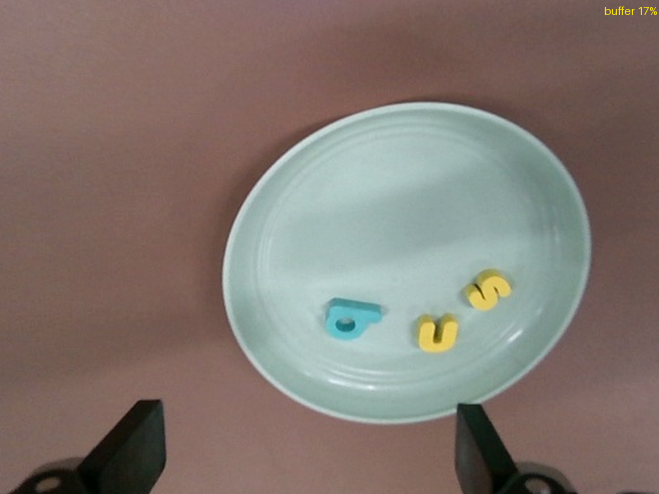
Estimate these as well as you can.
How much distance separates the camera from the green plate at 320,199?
Approx. 10.4 inches.
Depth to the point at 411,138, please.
Approx. 9.9 inches.
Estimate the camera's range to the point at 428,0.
Approx. 8.9 inches.
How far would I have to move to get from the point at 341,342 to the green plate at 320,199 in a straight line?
Approx. 3.8 inches.
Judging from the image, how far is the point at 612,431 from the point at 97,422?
Approx. 14.4 inches.
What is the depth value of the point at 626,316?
Approx. 12.4 inches.
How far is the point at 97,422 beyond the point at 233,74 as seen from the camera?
Approx. 3.8 inches.
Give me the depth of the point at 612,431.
Approx. 14.3 inches.
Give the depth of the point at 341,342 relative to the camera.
Approx. 12.1 inches.
